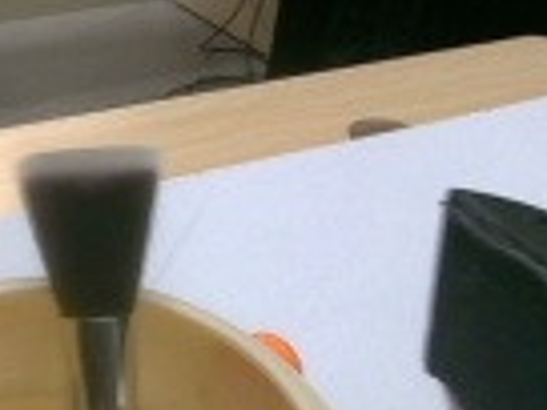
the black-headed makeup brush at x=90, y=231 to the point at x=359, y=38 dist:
1486 mm
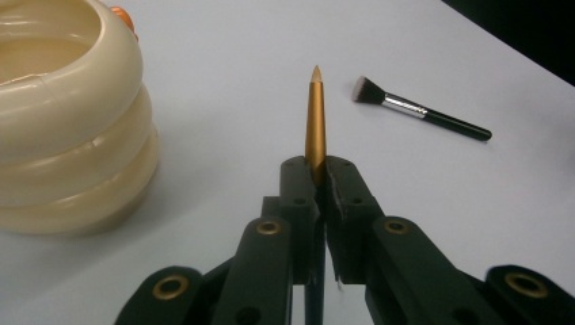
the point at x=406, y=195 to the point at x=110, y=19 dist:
227 mm
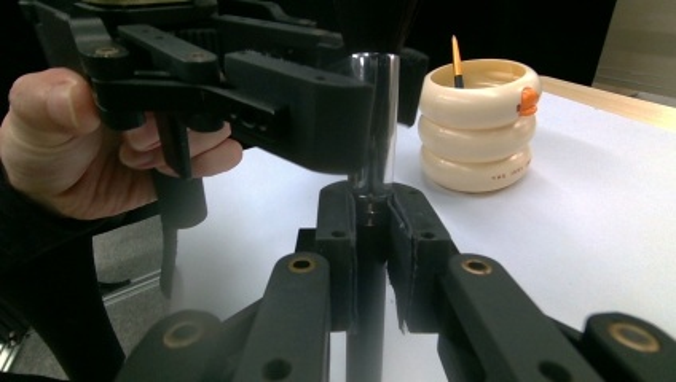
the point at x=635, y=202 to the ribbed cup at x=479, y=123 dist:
139 mm
